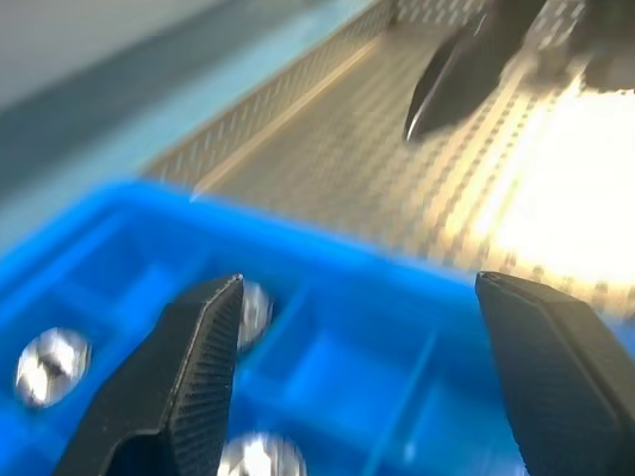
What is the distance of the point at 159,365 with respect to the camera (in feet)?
0.221

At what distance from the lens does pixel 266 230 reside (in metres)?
0.210

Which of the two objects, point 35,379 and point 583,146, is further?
point 583,146

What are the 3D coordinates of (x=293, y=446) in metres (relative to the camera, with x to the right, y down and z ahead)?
(-0.009, 0.076, 0.168)

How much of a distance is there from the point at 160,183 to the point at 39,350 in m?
0.145

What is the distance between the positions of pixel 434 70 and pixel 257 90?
247mm

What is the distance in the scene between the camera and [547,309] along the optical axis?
3.08 inches

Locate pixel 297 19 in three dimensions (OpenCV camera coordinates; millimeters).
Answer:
(-26, -272, 587)

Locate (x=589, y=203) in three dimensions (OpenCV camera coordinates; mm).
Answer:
(163, -21, 283)

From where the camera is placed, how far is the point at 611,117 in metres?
0.347

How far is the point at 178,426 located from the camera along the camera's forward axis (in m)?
0.061

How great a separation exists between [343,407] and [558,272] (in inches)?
5.47

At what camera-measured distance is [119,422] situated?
60 mm

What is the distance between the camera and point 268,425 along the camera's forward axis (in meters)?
0.173

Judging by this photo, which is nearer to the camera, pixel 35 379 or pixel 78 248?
pixel 35 379

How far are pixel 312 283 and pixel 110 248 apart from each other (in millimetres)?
108

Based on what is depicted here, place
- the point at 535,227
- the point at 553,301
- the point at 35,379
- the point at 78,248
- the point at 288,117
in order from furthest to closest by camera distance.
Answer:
1. the point at 288,117
2. the point at 535,227
3. the point at 78,248
4. the point at 35,379
5. the point at 553,301

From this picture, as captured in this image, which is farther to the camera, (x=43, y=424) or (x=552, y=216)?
(x=552, y=216)

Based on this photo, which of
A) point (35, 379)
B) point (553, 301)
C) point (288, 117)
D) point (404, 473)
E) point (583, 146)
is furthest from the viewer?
point (288, 117)

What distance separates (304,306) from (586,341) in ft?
0.468

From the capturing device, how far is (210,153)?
347mm

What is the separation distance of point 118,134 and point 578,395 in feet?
1.402

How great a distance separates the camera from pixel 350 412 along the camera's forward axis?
0.184 metres
